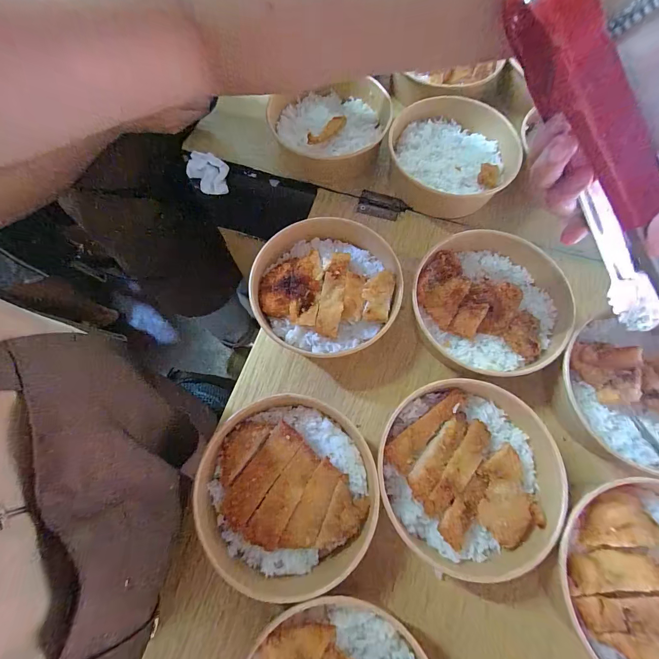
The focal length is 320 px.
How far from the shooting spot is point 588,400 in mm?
289

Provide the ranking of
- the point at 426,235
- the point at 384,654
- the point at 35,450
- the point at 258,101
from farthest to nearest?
the point at 258,101 → the point at 426,235 → the point at 384,654 → the point at 35,450

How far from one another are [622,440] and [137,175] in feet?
2.05

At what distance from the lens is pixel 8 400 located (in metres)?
0.17

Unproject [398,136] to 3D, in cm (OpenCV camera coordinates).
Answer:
(8.3, -23.1, 38.4)

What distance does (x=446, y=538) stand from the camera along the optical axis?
0.24 metres

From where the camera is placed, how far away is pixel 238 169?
41.5 centimetres

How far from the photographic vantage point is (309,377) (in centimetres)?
32.5

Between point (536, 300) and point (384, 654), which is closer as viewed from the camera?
point (384, 654)

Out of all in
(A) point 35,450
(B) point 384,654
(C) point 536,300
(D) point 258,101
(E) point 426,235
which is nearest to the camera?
(A) point 35,450

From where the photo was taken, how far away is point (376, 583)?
0.27m

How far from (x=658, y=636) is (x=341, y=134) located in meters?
0.53

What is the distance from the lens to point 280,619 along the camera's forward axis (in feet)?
0.74

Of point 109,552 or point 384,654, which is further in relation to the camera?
point 384,654

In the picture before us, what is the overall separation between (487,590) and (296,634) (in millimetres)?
158

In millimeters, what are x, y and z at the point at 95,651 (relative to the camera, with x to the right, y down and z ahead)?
(-119, 163, 163)

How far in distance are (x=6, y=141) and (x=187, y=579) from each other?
1.091ft

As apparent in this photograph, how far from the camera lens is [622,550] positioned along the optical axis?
0.819 feet

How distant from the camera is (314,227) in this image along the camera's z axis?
0.33 m

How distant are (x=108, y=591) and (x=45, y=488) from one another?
0.212ft

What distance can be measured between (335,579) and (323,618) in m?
0.04

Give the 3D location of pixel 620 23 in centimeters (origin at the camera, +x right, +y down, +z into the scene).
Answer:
(11.6, -12.2, 12.8)

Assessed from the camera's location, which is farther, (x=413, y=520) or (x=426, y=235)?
(x=426, y=235)
